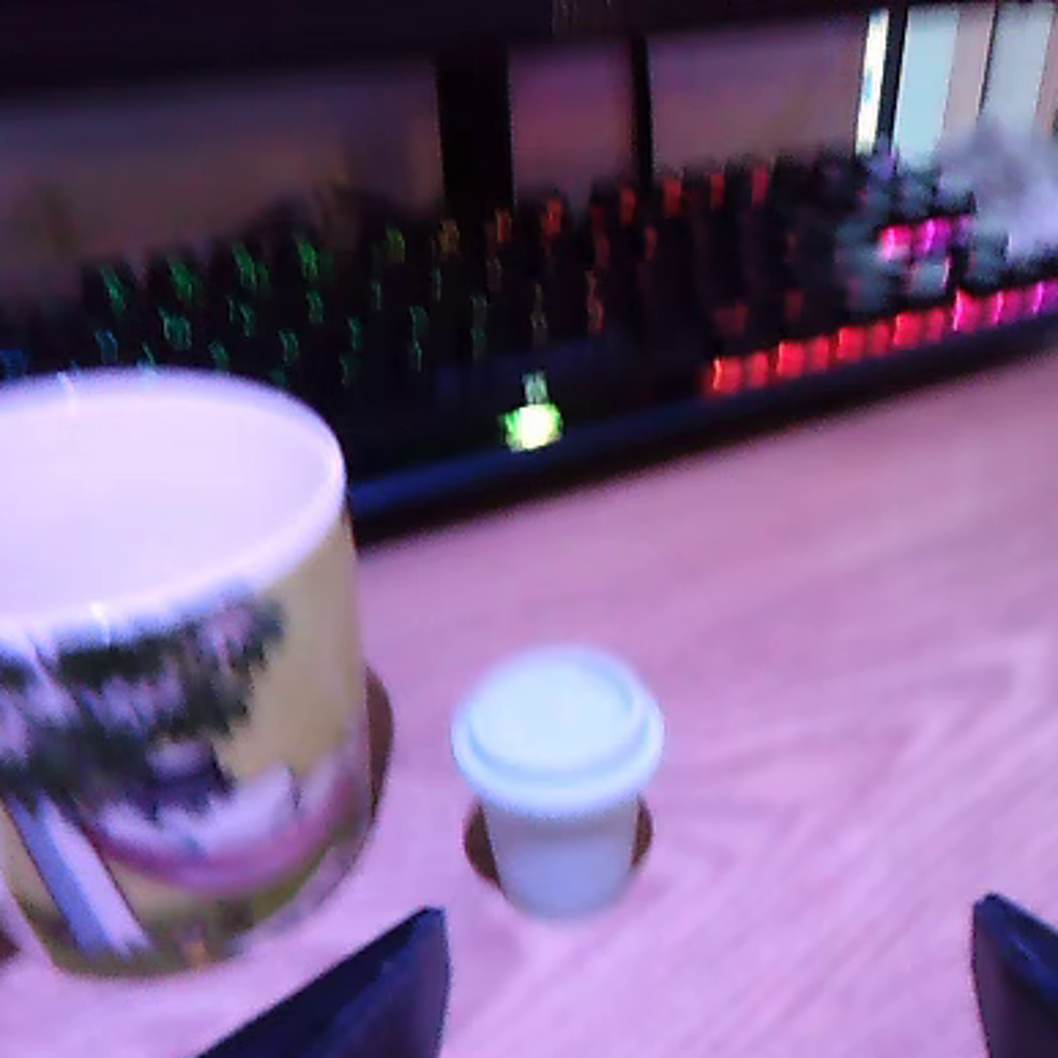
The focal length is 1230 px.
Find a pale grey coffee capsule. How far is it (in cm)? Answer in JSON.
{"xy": [556, 777], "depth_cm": 20.4}
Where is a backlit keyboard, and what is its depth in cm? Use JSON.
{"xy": [676, 313], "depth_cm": 36.9}
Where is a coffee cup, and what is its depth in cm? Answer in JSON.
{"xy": [102, 684], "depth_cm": 17.4}
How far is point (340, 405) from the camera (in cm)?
31.8
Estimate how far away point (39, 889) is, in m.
0.201
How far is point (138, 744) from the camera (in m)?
0.183
